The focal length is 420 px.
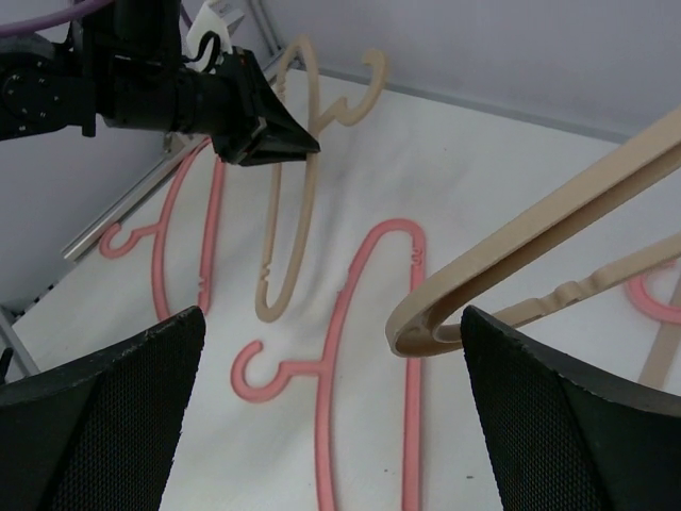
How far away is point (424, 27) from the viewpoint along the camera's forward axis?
635mm

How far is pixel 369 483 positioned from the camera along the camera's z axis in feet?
1.30

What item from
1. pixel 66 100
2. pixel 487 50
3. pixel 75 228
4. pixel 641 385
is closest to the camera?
pixel 641 385

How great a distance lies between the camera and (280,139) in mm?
415

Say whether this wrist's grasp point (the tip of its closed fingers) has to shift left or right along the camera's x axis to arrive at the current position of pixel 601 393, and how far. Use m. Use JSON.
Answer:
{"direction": "right", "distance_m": 0.052}

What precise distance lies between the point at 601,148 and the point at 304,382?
0.48 meters

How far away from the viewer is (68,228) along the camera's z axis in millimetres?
731

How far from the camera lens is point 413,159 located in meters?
0.62

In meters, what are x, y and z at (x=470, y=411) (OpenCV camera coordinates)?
(0.128, 0.149, 0.407)

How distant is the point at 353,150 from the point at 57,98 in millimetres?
439

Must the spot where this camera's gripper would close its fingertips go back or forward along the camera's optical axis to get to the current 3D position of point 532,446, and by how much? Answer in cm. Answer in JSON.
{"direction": "back", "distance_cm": 5.4}

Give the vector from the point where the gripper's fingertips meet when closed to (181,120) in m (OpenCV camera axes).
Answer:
(-0.137, -0.142, 0.217)

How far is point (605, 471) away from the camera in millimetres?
69

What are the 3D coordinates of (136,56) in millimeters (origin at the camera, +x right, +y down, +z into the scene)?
(-161, -159, 325)

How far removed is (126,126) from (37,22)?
8.7 centimetres

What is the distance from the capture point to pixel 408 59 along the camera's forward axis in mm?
702

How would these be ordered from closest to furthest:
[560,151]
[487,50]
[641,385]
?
1. [641,385]
2. [560,151]
3. [487,50]

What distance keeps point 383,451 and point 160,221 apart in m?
0.52

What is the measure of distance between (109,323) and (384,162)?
47.5cm

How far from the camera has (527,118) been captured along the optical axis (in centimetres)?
60.8

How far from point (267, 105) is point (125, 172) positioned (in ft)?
1.57

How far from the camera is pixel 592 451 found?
0.240 ft

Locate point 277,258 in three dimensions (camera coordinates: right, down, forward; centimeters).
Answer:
(-8.9, -0.1, 58.7)

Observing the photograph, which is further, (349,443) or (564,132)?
(564,132)

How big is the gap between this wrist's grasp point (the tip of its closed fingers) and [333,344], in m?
0.35

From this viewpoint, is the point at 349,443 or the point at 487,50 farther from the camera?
the point at 487,50
